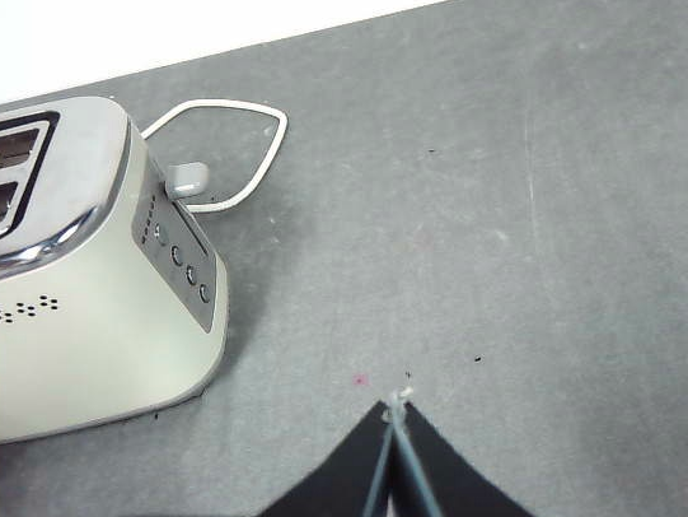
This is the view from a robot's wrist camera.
Which edge of the photo, left or right, is the toaster farther from? right
Sweeping your eyes across from the right edge, would the toaster be seen before or after the midpoint? after
